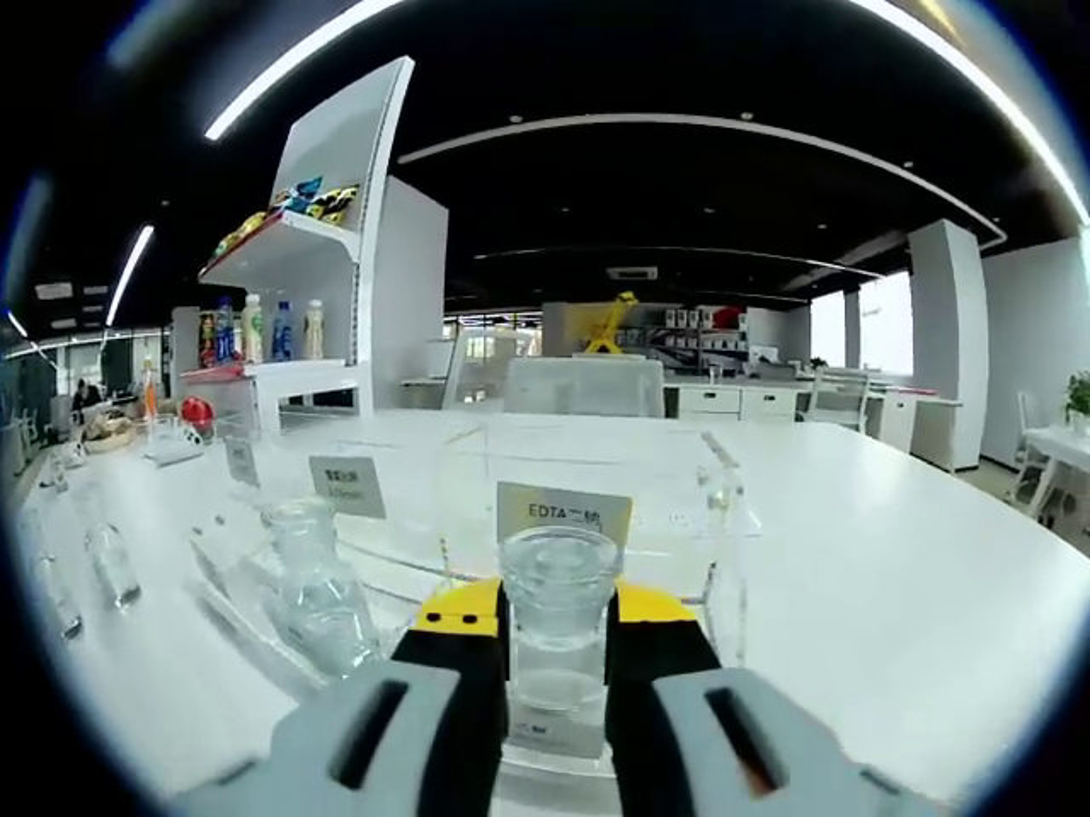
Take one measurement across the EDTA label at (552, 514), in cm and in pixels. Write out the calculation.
True span ≈ 5.0 cm
Edges: (497, 512), (631, 518)
Apparent span = √((631 - 497)² + (518 - 512)²) = 134 px
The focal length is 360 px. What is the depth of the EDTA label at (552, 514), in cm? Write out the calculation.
Depth = focal length · true span / apparent span = 360 · 5.0 / 134 = 13.4 cm
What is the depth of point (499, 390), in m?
1.590
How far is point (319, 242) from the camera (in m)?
0.735
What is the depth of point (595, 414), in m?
1.006
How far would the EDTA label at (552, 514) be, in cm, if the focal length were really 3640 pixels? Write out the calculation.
Depth = focal length · true span / apparent span = 3640 · 5.0 / 134 = 135.8 cm
